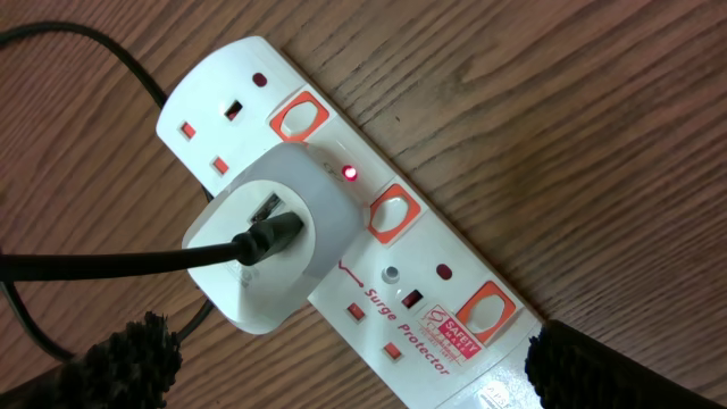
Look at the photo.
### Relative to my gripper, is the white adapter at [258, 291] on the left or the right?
Left.

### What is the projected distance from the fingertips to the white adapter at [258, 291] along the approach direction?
Around 0.028 m.

